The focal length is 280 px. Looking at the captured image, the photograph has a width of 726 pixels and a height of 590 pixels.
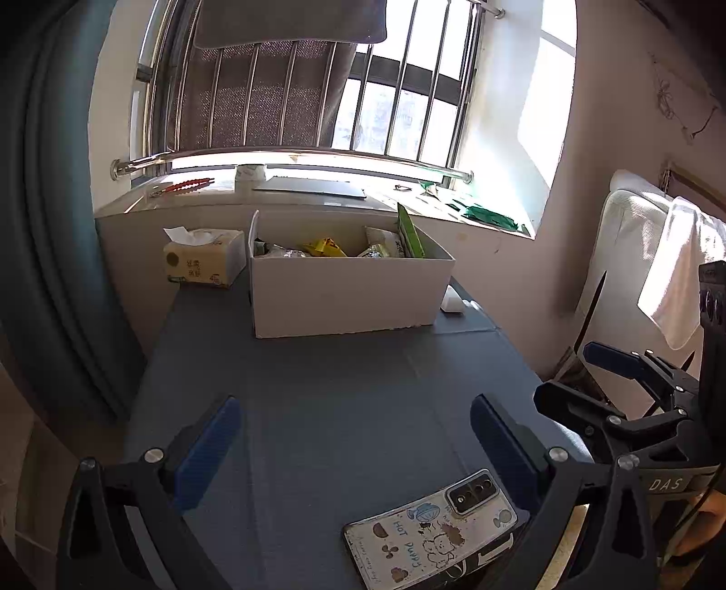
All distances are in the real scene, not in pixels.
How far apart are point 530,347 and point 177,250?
1.24 m

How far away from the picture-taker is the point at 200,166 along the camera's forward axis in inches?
33.50

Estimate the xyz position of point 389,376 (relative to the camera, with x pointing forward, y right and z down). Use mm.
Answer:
(348, 41, 79)

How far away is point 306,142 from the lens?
2.682ft

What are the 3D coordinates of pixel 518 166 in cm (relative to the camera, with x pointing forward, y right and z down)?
(70.5, 52.6, -48.1)

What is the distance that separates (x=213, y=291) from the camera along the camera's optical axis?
0.44 m

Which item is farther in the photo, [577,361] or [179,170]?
[577,361]

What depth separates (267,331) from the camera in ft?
1.19

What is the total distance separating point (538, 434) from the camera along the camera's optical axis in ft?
0.95

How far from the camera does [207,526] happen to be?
159 millimetres

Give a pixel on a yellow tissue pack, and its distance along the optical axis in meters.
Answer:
(202, 258), 0.410 meters

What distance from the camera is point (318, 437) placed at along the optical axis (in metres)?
0.26

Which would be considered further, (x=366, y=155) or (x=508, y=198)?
(x=366, y=155)

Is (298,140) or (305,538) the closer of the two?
(305,538)

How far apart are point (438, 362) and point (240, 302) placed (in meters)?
0.32

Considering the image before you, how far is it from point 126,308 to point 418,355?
0.71m

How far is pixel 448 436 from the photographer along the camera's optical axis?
0.28 m

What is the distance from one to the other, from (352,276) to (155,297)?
52.4cm
